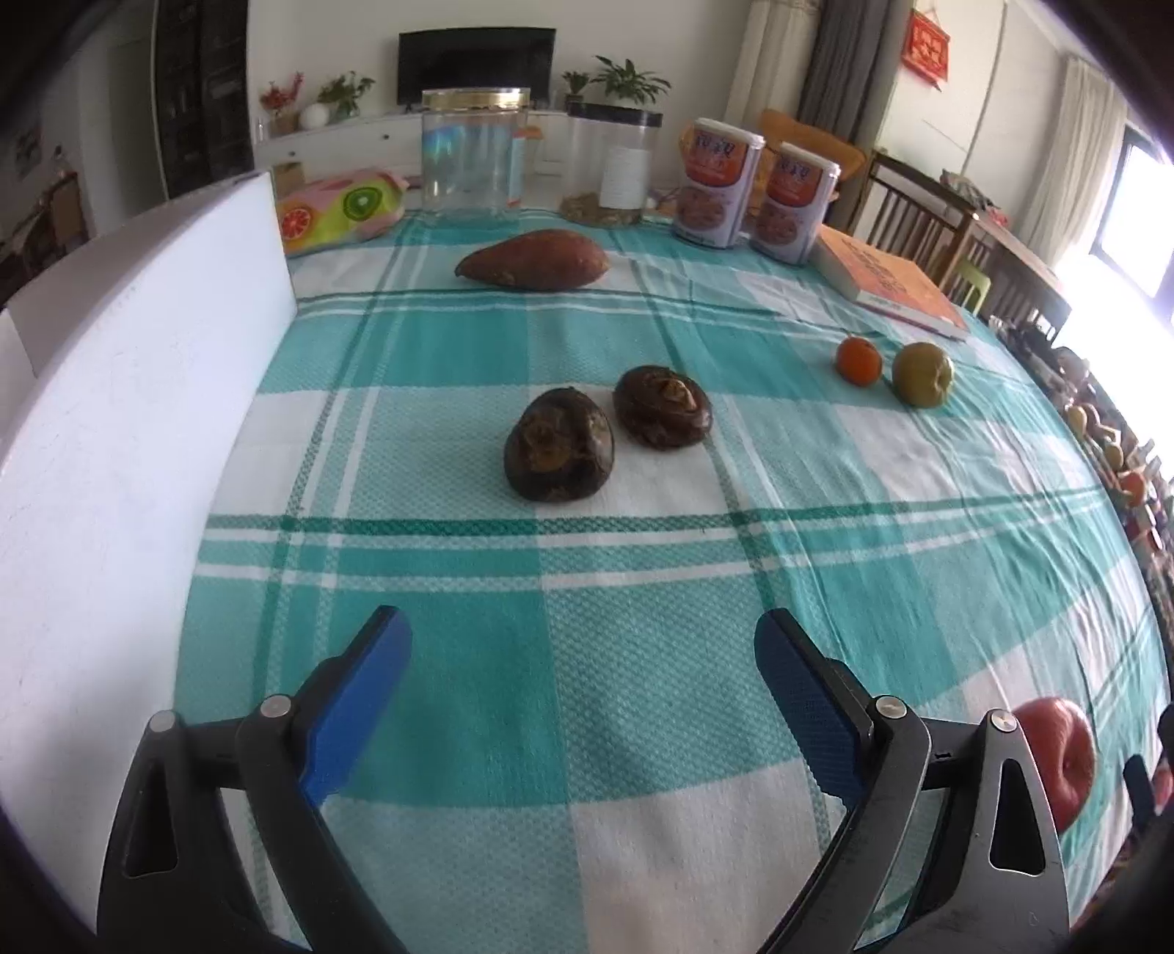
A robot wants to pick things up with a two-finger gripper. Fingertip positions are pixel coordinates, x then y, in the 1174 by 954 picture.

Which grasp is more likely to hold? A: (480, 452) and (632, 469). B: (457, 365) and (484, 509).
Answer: A

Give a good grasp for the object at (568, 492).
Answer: [[477, 451], [635, 470]]

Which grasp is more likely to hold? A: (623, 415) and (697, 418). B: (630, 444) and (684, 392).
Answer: B

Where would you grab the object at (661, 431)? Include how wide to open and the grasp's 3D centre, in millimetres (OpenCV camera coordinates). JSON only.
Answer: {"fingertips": [[598, 413], [718, 420]], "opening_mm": 58, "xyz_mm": [36, -31, 200]}

